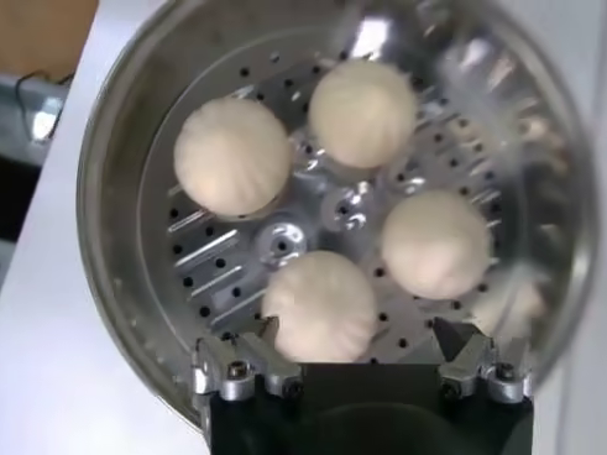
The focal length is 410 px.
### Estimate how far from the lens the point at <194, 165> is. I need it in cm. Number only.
25.9

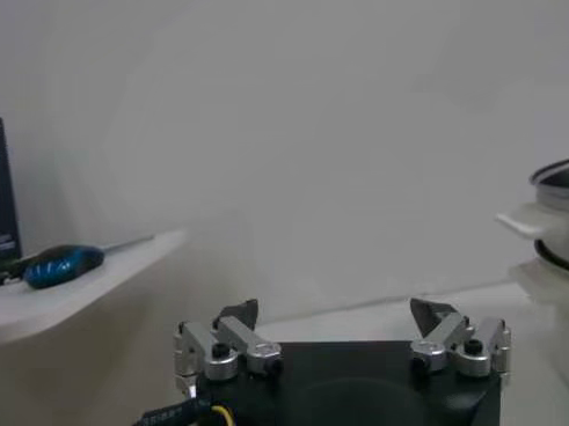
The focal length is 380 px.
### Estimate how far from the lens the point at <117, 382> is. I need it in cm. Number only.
78.6

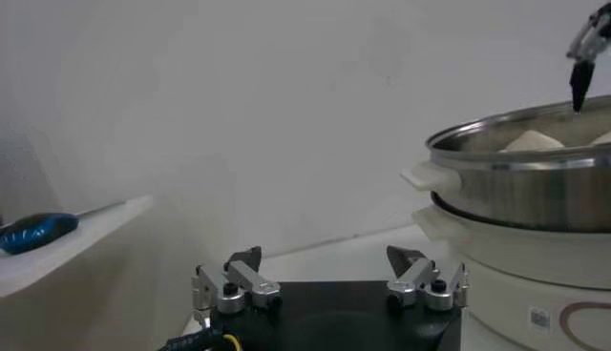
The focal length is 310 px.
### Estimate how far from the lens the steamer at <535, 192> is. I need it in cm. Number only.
26.2

